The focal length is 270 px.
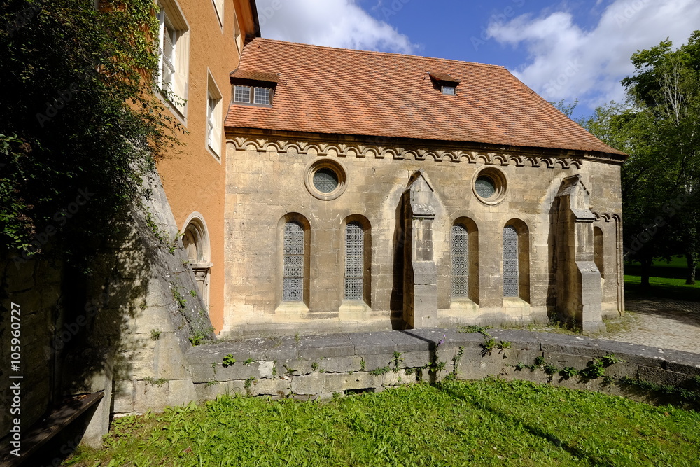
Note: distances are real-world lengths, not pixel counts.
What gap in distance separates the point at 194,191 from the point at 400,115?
22.6ft

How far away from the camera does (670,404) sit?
4.13 m

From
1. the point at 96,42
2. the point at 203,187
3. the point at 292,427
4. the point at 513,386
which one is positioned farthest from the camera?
the point at 203,187

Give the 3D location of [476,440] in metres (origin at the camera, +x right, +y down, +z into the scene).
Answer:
(1.57, 2.58, 3.39)

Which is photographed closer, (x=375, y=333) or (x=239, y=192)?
(x=375, y=333)

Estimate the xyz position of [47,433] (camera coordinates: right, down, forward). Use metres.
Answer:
(-2.75, 1.82, 2.47)

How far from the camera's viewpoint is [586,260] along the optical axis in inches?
345

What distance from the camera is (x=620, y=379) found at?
173 inches

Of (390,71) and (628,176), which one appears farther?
(628,176)

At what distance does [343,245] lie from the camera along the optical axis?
848 centimetres

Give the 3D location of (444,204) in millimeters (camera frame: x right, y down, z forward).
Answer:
(3102, -938, 8898)

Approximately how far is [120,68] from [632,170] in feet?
70.3

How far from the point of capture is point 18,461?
7.20 feet

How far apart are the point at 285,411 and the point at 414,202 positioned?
609cm

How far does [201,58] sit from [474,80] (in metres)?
10.6

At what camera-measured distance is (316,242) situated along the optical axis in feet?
26.8

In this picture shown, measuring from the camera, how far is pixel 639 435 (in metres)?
3.58

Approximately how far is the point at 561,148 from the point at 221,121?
10.8 meters

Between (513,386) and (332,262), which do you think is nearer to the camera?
(513,386)

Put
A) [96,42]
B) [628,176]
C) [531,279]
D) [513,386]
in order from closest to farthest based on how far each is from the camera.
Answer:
[96,42], [513,386], [531,279], [628,176]

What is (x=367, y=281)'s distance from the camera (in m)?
8.56

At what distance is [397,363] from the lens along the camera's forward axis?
4.30m

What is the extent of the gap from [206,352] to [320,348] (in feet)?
4.95
